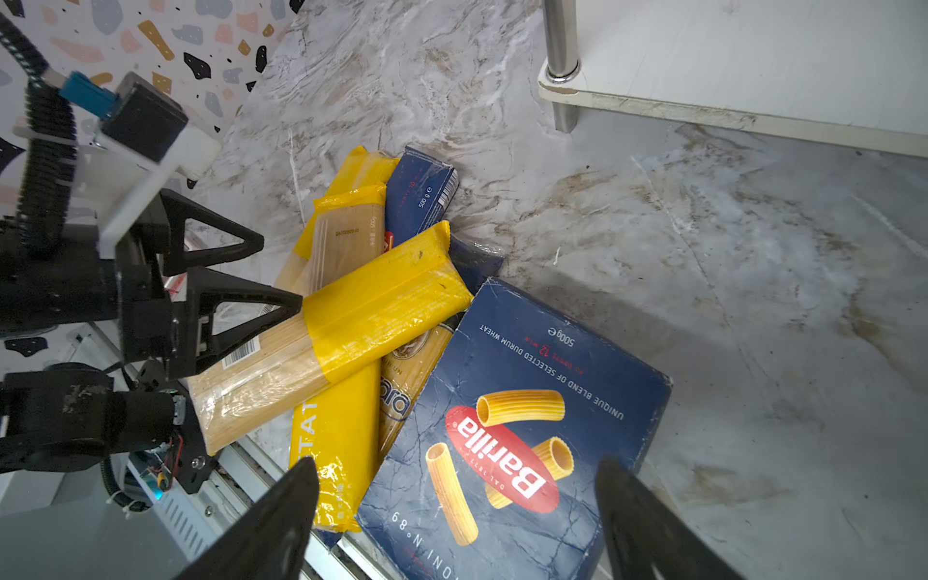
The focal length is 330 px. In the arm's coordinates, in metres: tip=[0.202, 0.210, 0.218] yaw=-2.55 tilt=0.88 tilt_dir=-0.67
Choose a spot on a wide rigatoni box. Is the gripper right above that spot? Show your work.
Wide rigatoni box: pixel (536, 399)
Spot straight below the gripper: (529, 446)
Offset right in the picture ≈ 0.008 m
Offset up in the picture ≈ 0.027 m
Picture right, in the arm's axes = (cos(yaw), sin(yaw)) = (cos(-2.55), sin(-2.55)) = (-0.830, -0.558)
Picture up, in the arm's axes = (-sin(yaw), cos(yaw)) = (0.558, -0.830)
Move = offset right × picture right + offset up × picture up = 0.008 × (-0.830, -0.558) + 0.027 × (0.558, -0.830) = (0.008, -0.027) m
Target = tip + move = (0.202, 0.210) + (0.008, -0.027) = (0.210, 0.183) m
Length of the move = √(0.008² + (-0.027)²) = 0.028 m
Lined up (within 0.02 m)? 0.028 ≥ 0.02, so no
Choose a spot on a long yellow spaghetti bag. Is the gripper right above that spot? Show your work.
Long yellow spaghetti bag: pixel (382, 305)
Spot straight below the gripper: (529, 446)
Offset right in the picture ≈ -0.124 m
Offset up in the picture ≈ 0.105 m
Picture right, in the arm's axes = (cos(yaw), sin(yaw)) = (cos(-2.55), sin(-2.55)) = (-0.830, -0.558)
Picture up, in the arm's axes = (-sin(yaw), cos(yaw)) = (0.558, -0.830)
Move = offset right × picture right + offset up × picture up = -0.124 × (-0.830, -0.558) + 0.105 × (0.558, -0.830) = (0.162, -0.018) m
Target = tip + move = (0.202, 0.210) + (0.162, -0.018) = (0.364, 0.192) m
Length of the move = √(0.162² + (-0.018)²) = 0.163 m
Lined up (within 0.02 m)? 0.163 ≥ 0.02, so no
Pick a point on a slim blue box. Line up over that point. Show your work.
Slim blue box: pixel (423, 180)
Spot straight below the gripper: (529, 446)
Offset right in the picture ≈ -0.101 m
Offset up in the picture ≈ 0.244 m
Picture right, in the arm's axes = (cos(yaw), sin(yaw)) = (cos(-2.55), sin(-2.55)) = (-0.830, -0.558)
Picture up, in the arm's axes = (-sin(yaw), cos(yaw)) = (0.558, -0.830)
Move = offset right × picture right + offset up × picture up = -0.101 × (-0.830, -0.558) + 0.244 × (0.558, -0.830) = (0.220, -0.146) m
Target = tip + move = (0.202, 0.210) + (0.220, -0.146) = (0.422, 0.064) m
Length of the move = √(0.220² + (-0.146)²) = 0.264 m
Lined up before the move (within 0.02 m)? 0.264 ≥ 0.02, so no
